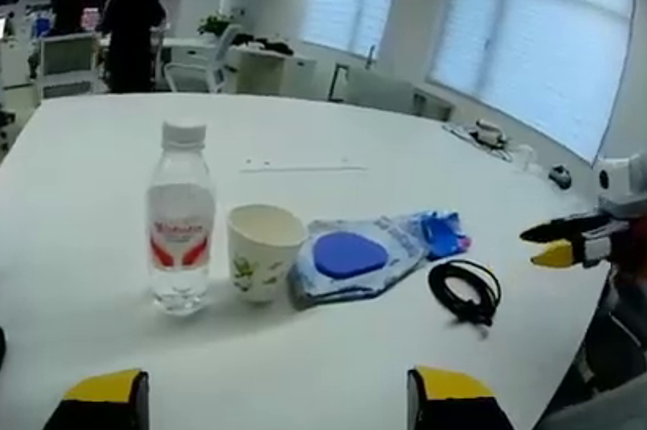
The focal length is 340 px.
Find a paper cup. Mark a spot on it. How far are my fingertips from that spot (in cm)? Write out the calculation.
Where the fingertips would meet: at (272, 357), depth ≈ 12.4 cm
Paper cup: at (266, 234), depth ≈ 30.8 cm
Ahead = object depth - fingertip depth = 30.8 - 12.4 = 18.4 cm
Right of the fingertips ≈ -0.9 cm
Down from the fingertips ≈ -4.5 cm
Total distance = √(ahead² + right² + down²) = √(18.4² + (-0.9)² + (-4.5)²) = 19.0 cm
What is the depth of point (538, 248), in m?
0.57
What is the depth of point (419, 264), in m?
0.43
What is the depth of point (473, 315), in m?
0.35
